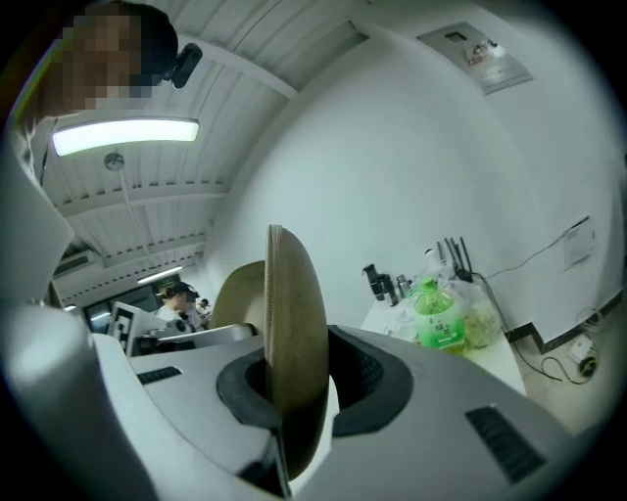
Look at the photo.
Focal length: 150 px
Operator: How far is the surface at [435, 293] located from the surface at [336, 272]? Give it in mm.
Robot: About 1009mm.
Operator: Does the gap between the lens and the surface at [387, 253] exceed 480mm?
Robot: Yes
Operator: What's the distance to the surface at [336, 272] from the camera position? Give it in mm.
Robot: Roughly 1260mm.
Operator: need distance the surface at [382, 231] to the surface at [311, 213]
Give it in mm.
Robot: Estimated: 614mm.
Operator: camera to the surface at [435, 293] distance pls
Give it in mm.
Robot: It's roughly 257mm from the lens.
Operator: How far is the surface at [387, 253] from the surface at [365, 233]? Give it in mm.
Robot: Around 211mm.
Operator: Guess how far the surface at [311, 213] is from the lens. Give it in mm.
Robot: 1260mm, roughly.
